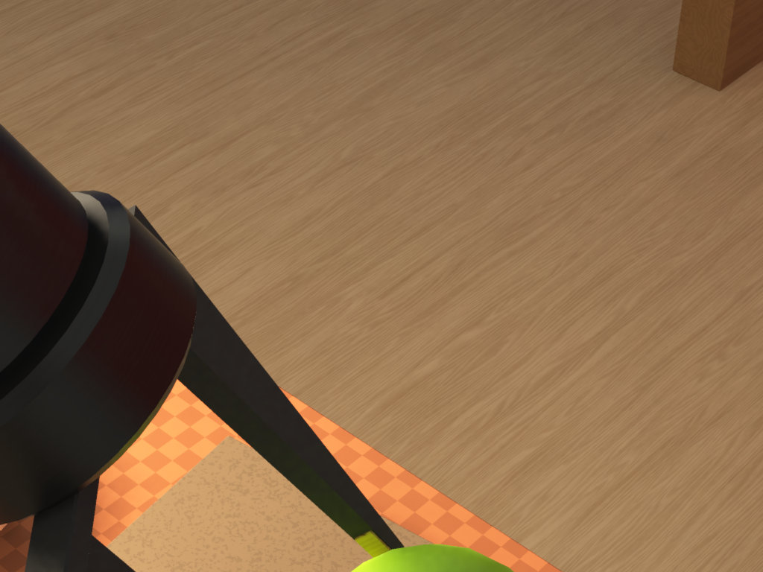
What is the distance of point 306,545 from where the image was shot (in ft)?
2.91

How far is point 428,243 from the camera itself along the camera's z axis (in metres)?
2.60

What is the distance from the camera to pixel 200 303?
0.42 meters

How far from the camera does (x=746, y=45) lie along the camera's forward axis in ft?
9.58

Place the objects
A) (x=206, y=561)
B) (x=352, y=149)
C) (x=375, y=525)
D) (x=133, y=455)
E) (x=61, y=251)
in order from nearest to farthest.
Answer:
(x=61, y=251) → (x=375, y=525) → (x=206, y=561) → (x=133, y=455) → (x=352, y=149)

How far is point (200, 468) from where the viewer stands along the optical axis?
3.043 feet

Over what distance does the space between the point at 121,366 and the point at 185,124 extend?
2539 mm

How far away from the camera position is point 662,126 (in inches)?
111.94

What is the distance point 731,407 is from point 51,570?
6.816 ft

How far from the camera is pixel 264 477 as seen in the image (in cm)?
92.3

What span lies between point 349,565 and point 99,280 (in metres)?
0.57

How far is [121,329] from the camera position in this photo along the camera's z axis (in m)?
0.33

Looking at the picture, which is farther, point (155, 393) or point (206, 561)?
point (206, 561)

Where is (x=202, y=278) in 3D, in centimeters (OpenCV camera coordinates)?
(-26.5, -1.2, 252.3)

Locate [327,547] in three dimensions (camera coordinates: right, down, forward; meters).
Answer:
(-0.028, 0.135, 0.886)

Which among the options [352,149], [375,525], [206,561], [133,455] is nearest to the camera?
[375,525]

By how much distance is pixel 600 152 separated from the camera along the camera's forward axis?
9.136 feet

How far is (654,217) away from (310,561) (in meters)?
1.85

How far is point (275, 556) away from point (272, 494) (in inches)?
1.74

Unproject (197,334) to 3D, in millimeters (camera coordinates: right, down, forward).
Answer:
(-44, 12, 408)

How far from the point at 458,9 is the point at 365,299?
2.767 ft

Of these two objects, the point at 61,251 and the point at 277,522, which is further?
the point at 277,522

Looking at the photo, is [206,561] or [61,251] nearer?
[61,251]
